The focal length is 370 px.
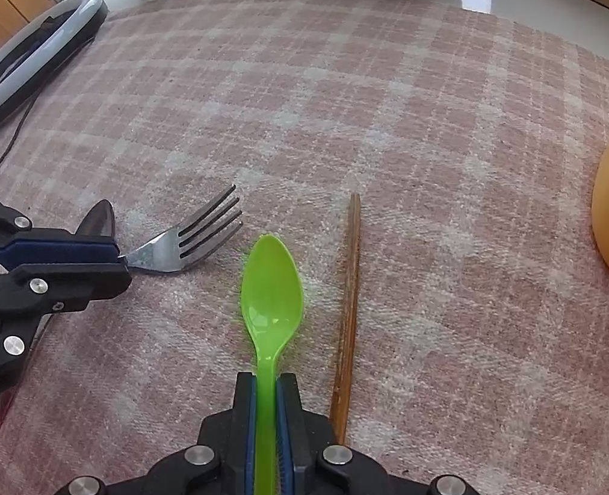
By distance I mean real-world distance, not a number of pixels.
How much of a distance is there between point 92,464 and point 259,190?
0.15m

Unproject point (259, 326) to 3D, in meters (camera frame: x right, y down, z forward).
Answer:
(-0.016, 0.028, 0.128)

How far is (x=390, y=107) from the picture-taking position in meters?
0.17

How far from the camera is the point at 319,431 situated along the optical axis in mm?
90

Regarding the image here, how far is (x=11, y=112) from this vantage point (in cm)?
27.2

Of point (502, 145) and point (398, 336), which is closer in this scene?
point (398, 336)

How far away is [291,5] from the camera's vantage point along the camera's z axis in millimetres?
236

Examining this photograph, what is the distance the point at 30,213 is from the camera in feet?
0.66

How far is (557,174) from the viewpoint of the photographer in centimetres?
14.2

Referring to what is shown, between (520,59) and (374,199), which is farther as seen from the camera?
(520,59)

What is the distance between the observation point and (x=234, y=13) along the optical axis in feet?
0.81

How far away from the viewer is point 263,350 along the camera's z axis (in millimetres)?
123

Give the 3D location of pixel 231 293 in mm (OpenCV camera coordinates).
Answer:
(-30, 19, 148)

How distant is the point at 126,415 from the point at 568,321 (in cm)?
18.7

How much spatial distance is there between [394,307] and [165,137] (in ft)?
0.51

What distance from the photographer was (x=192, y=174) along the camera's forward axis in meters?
0.18

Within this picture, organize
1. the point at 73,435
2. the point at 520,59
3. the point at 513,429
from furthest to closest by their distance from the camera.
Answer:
the point at 520,59 > the point at 73,435 > the point at 513,429

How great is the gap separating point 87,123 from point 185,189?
0.418 feet

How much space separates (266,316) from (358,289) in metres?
0.04

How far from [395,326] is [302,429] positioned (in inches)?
2.27

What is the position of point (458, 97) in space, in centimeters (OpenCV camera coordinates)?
(8.1, -7.9, 17.0)

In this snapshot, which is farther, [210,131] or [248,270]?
[210,131]

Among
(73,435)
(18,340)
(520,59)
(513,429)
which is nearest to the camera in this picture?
(18,340)
